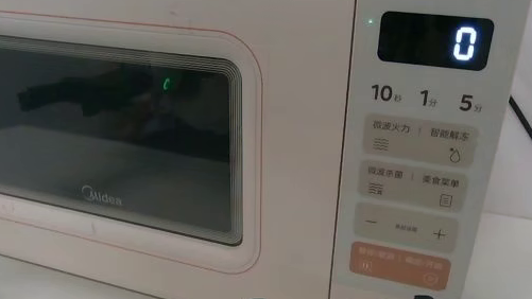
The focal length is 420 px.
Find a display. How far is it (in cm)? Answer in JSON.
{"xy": [413, 38], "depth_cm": 20.4}
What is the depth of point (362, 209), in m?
0.245
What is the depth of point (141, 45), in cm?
24.9
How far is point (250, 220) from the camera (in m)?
0.273
